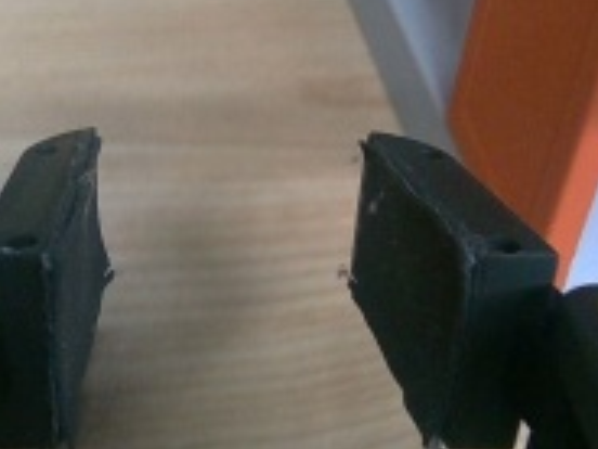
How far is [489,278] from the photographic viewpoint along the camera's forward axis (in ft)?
0.251

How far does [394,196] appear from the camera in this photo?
3.62 inches

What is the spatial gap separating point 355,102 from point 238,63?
0.088 ft

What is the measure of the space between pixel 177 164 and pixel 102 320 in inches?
1.34

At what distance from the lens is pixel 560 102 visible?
0.122 metres

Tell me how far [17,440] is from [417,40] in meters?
0.116

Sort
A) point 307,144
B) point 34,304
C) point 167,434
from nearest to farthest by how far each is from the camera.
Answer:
1. point 34,304
2. point 167,434
3. point 307,144

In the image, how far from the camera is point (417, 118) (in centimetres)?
15.3

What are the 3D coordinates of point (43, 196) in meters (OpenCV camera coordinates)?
(-0.029, -0.003, 0.077)

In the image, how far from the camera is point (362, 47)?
16.3 cm

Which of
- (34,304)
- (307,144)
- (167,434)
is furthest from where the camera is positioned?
(307,144)

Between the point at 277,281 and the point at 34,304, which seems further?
the point at 277,281

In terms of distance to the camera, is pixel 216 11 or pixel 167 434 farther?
pixel 216 11

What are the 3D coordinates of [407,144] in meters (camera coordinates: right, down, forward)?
(0.014, -0.011, 0.100)

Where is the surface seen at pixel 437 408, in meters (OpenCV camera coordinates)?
(0.015, 0.020, 0.083)

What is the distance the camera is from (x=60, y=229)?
7.2 cm

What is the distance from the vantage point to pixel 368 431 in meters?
0.126

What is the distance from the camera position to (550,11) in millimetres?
121

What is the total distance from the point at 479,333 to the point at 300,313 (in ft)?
0.178

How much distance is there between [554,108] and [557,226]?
0.020 meters

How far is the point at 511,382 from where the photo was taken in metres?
0.082

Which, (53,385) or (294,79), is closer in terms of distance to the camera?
(53,385)
